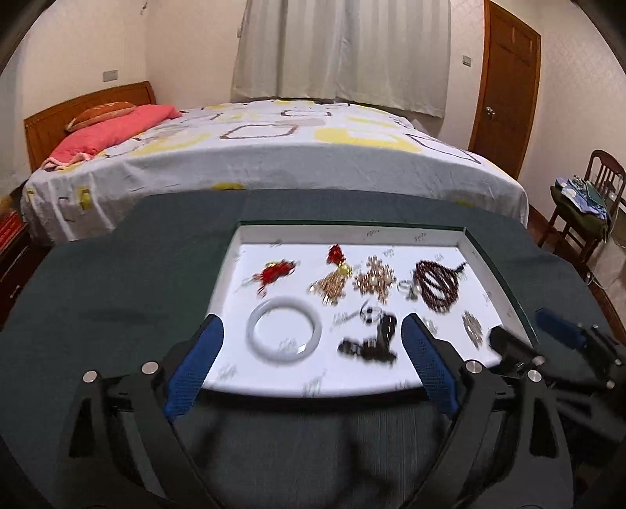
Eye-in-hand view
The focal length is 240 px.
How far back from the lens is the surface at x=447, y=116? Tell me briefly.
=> The surface at x=447, y=116 lies at roughly 155.8 centimeters from the camera.
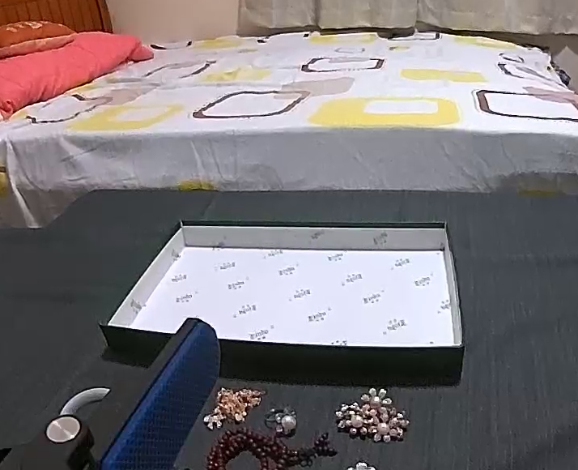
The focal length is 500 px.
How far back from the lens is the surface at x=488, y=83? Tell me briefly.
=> The surface at x=488, y=83 lies at roughly 101.8 centimeters from the camera.
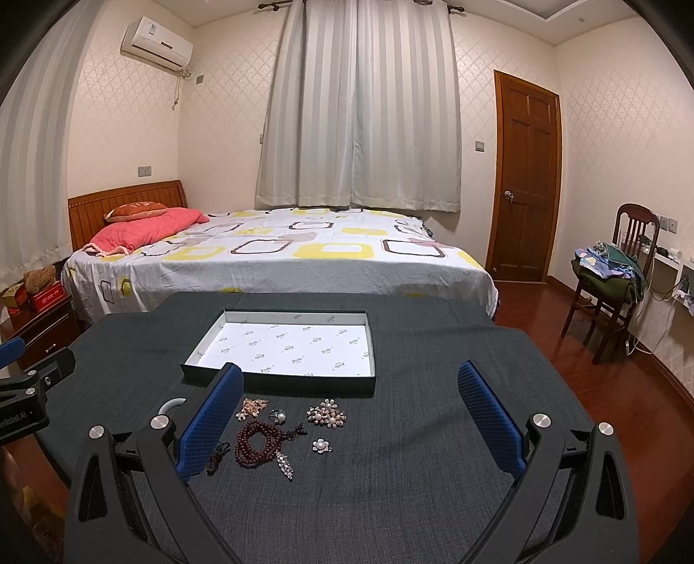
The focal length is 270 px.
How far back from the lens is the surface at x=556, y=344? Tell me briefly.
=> The surface at x=556, y=344 lies at roughly 129.7 centimeters from the camera.
